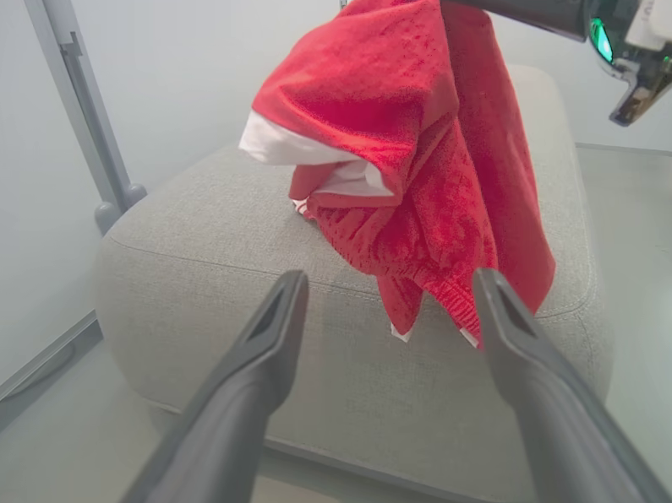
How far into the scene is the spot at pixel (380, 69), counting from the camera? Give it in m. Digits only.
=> 0.151
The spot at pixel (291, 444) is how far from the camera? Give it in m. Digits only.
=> 0.486
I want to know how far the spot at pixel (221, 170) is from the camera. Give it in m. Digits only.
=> 0.551
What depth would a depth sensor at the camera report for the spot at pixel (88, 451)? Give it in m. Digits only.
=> 0.648
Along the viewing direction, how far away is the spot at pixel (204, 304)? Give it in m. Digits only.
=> 0.425
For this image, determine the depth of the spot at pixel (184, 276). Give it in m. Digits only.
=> 0.433
